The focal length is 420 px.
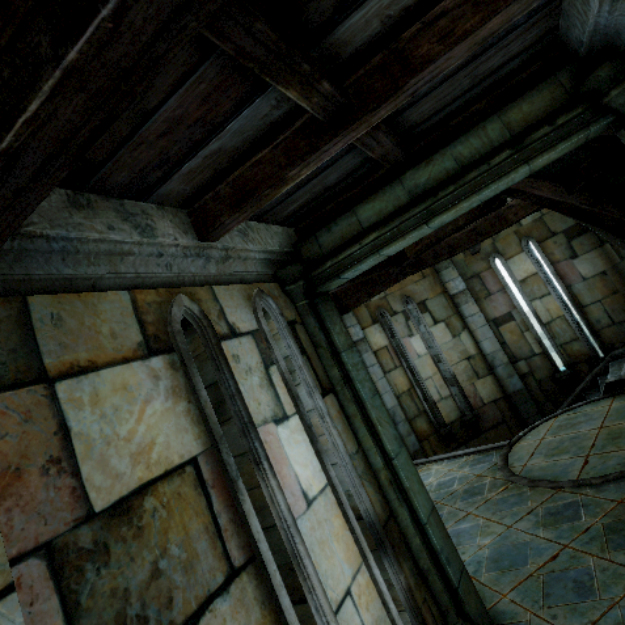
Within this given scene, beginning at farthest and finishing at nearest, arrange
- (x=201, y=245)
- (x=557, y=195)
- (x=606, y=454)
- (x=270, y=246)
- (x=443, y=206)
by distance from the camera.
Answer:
(x=606, y=454)
(x=557, y=195)
(x=270, y=246)
(x=443, y=206)
(x=201, y=245)

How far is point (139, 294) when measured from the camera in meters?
2.64

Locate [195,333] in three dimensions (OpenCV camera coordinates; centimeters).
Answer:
(-82, 13, 294)

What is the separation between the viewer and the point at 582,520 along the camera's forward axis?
5302 mm

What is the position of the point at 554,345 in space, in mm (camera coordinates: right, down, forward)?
(6310, 782, 11285)

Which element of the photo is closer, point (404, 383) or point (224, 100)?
point (224, 100)

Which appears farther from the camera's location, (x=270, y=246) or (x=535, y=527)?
(x=535, y=527)

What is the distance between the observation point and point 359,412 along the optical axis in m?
4.12

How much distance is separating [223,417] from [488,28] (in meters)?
2.81

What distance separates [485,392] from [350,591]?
31.9 ft

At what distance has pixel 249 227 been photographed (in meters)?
3.82

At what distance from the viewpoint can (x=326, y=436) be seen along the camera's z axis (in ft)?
12.0

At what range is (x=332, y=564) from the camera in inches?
119

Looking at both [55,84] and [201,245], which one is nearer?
[55,84]

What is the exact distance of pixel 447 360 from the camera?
11790 millimetres

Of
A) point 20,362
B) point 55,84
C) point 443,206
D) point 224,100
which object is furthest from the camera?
point 443,206

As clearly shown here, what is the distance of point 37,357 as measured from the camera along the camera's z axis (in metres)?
1.97

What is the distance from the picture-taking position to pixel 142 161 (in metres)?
2.36

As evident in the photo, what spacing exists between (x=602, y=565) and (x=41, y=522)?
16.6 feet

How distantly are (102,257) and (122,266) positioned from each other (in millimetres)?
150

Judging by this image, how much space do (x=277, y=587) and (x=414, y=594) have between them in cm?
173

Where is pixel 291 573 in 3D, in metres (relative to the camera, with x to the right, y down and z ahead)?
(-0.14, 1.59, 2.75)

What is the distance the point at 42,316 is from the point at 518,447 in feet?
27.9
